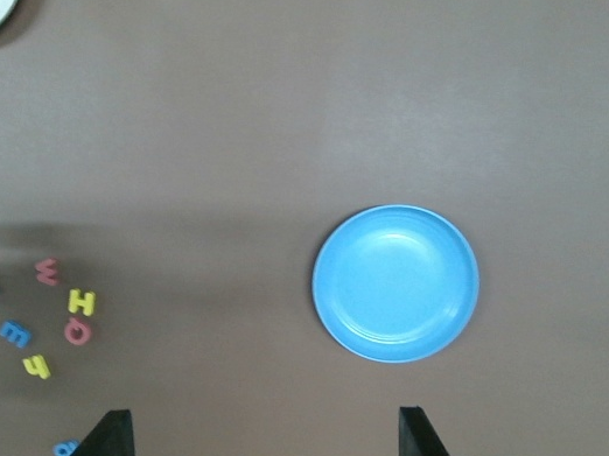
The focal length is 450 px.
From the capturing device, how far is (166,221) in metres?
0.573

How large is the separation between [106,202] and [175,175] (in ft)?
0.320

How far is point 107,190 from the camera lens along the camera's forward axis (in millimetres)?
571

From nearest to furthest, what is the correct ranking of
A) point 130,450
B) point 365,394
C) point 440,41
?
point 130,450 < point 440,41 < point 365,394

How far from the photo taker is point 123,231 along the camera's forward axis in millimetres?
577

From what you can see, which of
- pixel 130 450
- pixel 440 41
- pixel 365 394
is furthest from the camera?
pixel 365 394

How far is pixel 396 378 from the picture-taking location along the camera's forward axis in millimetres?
584

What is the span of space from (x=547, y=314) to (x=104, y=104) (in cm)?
61.3

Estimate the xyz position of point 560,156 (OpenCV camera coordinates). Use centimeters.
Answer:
(30.5, -8.4, 54.4)

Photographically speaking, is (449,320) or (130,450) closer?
(130,450)

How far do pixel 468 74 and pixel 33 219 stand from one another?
57.2 cm

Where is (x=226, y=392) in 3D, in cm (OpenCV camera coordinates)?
(-10.5, 22.3, 59.7)

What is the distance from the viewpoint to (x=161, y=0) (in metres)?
0.542

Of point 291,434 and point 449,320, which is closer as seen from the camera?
point 449,320

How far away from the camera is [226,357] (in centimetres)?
59.1

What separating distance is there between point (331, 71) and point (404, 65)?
0.278 ft

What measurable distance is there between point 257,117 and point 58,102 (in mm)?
249

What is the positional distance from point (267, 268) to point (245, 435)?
23.7cm

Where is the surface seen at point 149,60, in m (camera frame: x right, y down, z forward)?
(-0.187, -0.203, 0.550)

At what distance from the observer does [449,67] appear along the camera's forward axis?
53.7 centimetres

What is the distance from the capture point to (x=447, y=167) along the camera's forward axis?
0.551 metres

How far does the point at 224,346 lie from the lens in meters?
0.589

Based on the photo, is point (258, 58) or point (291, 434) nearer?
point (258, 58)
